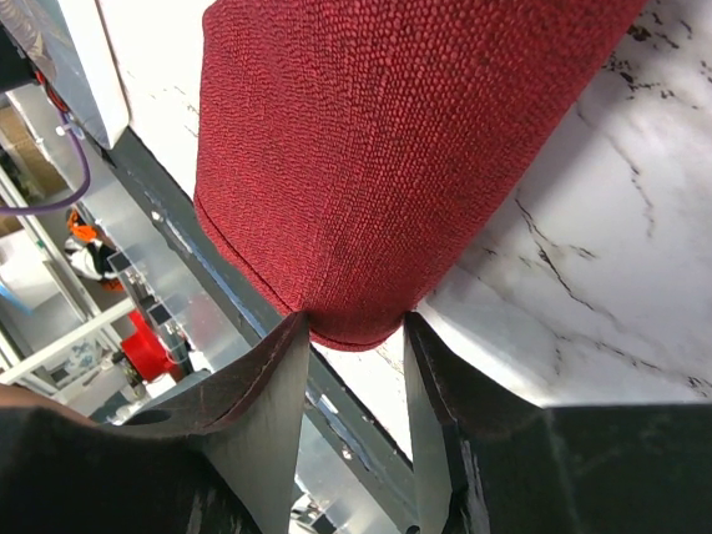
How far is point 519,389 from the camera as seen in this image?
14.4 cm

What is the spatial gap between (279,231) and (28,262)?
223.7cm

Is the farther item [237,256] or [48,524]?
[237,256]

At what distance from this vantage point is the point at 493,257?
11.9cm

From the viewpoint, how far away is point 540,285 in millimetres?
111

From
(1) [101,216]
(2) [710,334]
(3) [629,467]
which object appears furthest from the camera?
(1) [101,216]

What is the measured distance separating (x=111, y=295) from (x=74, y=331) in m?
0.222

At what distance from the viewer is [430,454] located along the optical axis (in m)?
0.080

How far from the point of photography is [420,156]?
0.289ft

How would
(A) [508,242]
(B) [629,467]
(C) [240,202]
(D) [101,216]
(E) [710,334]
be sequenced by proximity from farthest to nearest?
(D) [101,216] > (C) [240,202] > (A) [508,242] > (E) [710,334] > (B) [629,467]

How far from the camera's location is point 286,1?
0.288 feet

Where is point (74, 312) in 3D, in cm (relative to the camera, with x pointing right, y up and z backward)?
(-116.8, -18.8, -206.5)

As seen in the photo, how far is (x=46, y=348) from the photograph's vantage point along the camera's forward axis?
1899 millimetres

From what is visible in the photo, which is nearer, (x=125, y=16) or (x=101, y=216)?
(x=125, y=16)

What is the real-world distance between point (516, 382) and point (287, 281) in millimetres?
75

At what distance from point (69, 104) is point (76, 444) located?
1.217ft

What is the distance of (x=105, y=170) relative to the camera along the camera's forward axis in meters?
0.481

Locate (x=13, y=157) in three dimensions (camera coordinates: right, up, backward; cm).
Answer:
(-157.0, 50.0, -227.1)

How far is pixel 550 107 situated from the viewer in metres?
0.075

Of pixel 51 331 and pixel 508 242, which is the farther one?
pixel 51 331

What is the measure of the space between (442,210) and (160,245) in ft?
1.459

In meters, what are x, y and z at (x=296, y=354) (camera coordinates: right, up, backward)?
(-0.015, -0.022, -0.124)

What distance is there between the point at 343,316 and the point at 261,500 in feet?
0.208
